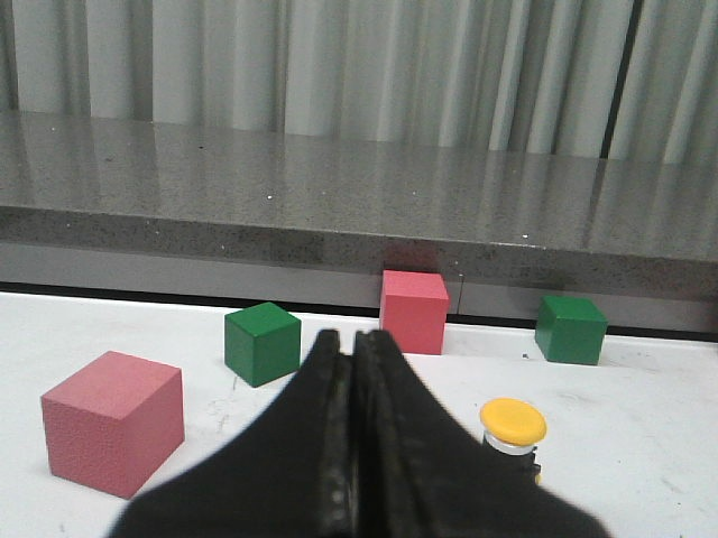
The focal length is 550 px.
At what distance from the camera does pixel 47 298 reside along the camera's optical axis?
57.5cm

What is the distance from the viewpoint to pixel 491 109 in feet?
3.747

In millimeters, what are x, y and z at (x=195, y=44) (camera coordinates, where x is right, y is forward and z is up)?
(-335, 1129, 407)

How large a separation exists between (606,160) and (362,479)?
1.160 meters

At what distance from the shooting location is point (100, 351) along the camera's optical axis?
0.487 metres

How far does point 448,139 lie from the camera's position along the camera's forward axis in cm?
114.7

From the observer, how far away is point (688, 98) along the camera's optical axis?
110.3 centimetres

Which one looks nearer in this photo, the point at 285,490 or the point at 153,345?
the point at 285,490

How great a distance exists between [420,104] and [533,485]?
3.771 ft

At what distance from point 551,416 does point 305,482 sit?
16.95 inches

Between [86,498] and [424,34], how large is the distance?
3.356ft

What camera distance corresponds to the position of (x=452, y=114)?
1.128m

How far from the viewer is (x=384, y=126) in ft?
3.732

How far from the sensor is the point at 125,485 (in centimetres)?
32.6

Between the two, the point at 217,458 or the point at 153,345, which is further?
the point at 153,345

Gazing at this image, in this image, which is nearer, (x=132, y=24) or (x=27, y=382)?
(x=27, y=382)

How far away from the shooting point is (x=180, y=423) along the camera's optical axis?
0.372 metres

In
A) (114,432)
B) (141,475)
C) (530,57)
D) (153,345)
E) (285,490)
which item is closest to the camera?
(285,490)

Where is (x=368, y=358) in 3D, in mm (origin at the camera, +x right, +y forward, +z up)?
(2, 105, -22)

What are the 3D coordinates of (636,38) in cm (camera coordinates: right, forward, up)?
(53.8, 107.8, 39.9)

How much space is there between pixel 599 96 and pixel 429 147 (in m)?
0.356

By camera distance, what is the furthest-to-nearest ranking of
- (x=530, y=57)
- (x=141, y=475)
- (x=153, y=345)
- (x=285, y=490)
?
(x=530, y=57), (x=153, y=345), (x=141, y=475), (x=285, y=490)

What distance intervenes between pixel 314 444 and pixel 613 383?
0.498 m
